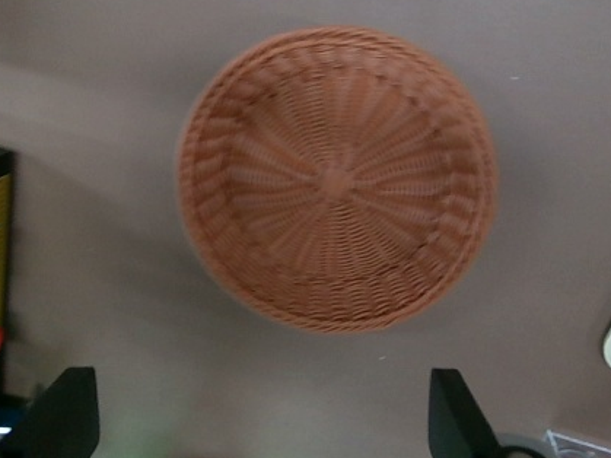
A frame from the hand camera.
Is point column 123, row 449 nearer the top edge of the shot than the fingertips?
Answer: no
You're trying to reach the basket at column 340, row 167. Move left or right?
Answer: right
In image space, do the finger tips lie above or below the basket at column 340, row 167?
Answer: below
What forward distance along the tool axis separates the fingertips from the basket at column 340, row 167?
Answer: 400 millimeters
